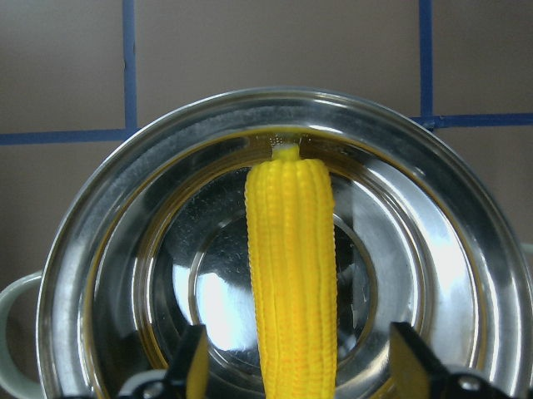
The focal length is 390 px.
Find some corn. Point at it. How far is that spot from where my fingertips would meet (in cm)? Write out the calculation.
Where the fingertips would meet: at (296, 339), depth: about 16.0 cm
Corn: at (287, 193), depth: about 21.7 cm
Forward = object depth - fingertip depth = 21.7 - 16.0 = 5.7 cm
Right of the fingertips: about -0.1 cm
Down from the fingertips: about -6.2 cm
Distance = sqrt(forward^2 + right^2 + down^2) = sqrt(5.7^2 + (-0.1)^2 + (-6.2)^2) = 8.4 cm
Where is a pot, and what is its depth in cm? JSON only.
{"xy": [146, 262], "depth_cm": 26.3}
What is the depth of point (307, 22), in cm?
31.7
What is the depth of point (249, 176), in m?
0.232
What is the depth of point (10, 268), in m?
0.327
